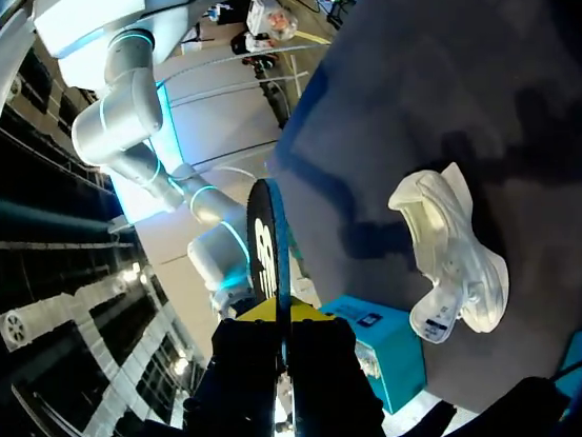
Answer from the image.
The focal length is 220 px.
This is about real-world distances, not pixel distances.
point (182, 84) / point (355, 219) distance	2.51 metres
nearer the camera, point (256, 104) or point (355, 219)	point (355, 219)
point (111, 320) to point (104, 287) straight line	0.85 metres
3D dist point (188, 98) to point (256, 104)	0.79 metres
